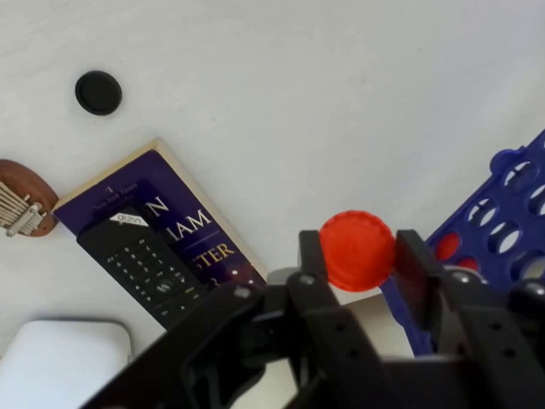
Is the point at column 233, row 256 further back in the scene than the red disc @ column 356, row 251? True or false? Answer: true
